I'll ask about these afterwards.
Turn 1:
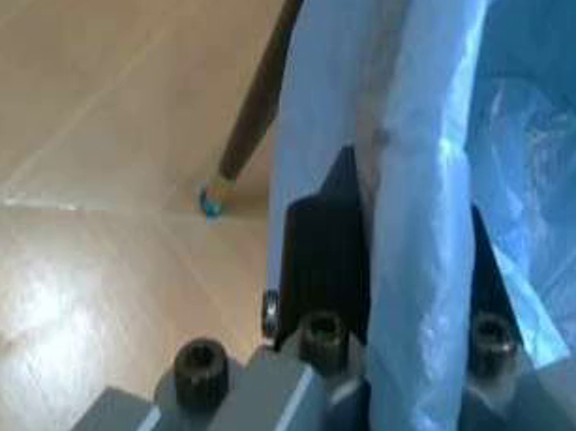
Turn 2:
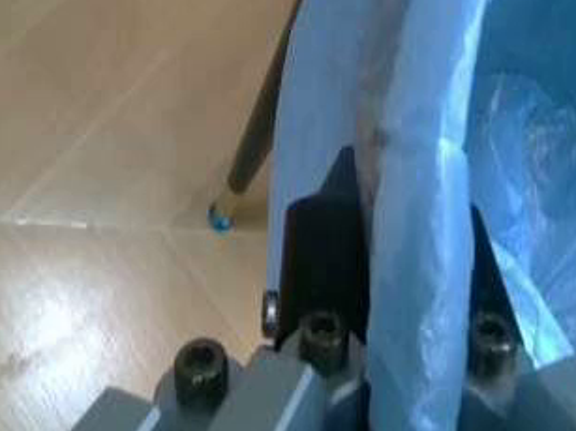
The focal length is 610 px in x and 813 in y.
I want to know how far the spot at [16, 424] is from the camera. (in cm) 75.7 cm
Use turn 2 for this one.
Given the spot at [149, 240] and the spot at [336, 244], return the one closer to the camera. the spot at [336, 244]
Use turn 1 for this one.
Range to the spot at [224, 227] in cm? 85.4 cm
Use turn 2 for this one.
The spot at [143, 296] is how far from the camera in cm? 81.8 cm
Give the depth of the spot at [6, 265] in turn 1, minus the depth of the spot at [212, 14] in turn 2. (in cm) -13.2 cm
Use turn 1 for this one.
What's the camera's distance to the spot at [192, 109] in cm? 87.2 cm
